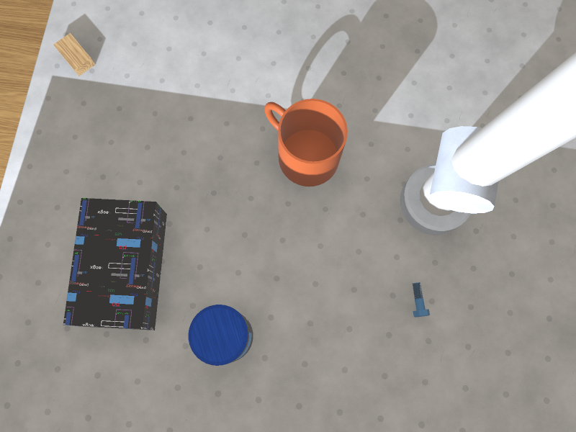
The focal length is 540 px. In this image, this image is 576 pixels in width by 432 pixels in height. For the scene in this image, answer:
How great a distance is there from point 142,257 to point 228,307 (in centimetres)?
13.9

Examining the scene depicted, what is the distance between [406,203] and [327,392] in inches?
10.57

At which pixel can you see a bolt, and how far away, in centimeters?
[419, 302], 71.0 centimeters

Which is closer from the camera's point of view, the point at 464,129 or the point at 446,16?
the point at 464,129

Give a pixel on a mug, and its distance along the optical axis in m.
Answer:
[309, 140], 0.772 m

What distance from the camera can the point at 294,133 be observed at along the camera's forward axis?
0.774 meters

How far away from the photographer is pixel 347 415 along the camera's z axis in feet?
2.266

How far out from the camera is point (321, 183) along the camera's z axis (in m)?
0.757

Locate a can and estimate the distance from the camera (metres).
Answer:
(219, 335), 0.593 metres

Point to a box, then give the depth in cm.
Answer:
(116, 265), 66.2 cm

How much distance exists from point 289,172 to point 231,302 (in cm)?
19.1

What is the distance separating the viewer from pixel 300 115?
722 millimetres

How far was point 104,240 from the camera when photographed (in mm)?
670

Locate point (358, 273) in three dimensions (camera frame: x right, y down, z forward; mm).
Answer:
(96, 79, 733)

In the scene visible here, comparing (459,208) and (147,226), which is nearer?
(459,208)

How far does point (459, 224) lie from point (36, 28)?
5.009 ft

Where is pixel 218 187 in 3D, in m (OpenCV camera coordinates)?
(-0.098, -0.040, 0.758)

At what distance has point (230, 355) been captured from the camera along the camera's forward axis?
588 millimetres

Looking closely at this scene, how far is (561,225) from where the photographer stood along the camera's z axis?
75.2 cm

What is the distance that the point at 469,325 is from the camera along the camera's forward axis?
719 millimetres

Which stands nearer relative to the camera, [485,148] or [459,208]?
[485,148]
